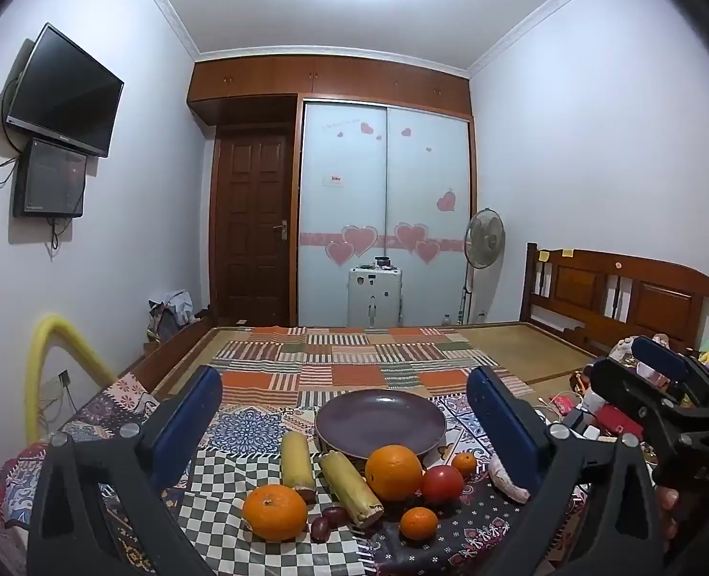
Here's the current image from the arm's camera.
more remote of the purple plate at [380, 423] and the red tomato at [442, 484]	the purple plate
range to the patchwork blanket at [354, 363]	1.109 m
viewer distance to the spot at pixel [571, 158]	1.217 m
